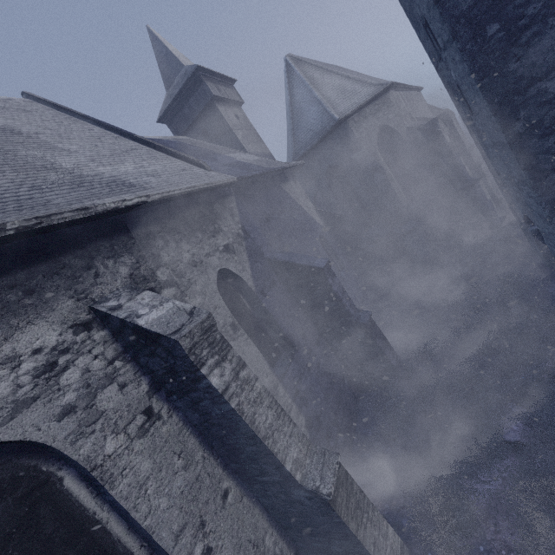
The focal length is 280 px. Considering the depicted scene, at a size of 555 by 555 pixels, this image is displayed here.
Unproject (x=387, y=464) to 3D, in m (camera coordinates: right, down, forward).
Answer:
(2.34, 3.99, 5.92)

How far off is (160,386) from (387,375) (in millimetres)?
6026

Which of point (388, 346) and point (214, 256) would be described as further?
point (388, 346)

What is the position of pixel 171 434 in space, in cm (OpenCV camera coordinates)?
(-150, 221, 392)

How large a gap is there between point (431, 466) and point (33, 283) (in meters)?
6.95

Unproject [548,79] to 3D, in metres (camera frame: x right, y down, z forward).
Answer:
(4.94, -3.61, 5.06)

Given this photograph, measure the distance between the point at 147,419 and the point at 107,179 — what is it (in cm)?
447

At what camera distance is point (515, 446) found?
4.73 meters

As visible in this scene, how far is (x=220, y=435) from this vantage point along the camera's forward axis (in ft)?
13.1

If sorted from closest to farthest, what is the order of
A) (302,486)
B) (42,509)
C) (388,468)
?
(42,509) → (302,486) → (388,468)

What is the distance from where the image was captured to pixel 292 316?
736 centimetres

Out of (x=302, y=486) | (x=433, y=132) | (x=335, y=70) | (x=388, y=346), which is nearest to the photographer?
(x=302, y=486)

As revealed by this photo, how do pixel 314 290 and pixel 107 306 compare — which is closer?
pixel 107 306

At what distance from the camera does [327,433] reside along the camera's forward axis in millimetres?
6371

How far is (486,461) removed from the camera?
4688mm

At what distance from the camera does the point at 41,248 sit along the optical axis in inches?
147

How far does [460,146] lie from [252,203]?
461 inches

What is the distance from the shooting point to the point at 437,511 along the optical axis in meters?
4.48

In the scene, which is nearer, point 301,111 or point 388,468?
point 388,468

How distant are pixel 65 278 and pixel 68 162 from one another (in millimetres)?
3274

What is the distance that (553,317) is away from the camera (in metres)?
6.25

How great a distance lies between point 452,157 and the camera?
38.0 feet

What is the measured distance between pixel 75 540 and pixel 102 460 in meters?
0.83
